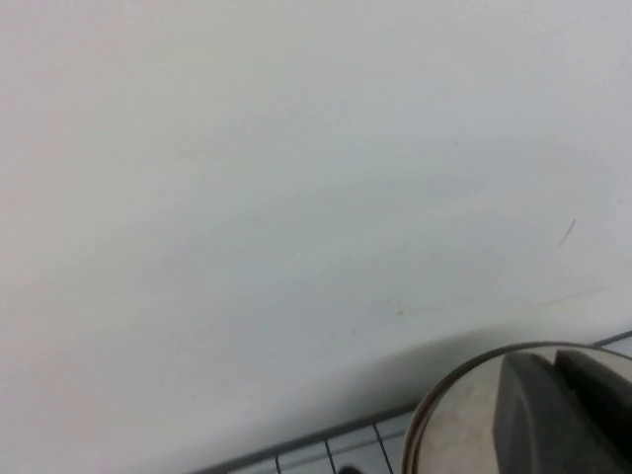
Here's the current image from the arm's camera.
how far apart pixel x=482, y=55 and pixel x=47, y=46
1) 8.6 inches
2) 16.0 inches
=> 1)
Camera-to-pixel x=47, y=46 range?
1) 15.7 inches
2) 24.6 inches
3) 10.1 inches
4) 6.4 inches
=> 3)
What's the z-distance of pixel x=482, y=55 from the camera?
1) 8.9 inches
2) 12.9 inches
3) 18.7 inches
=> 2)
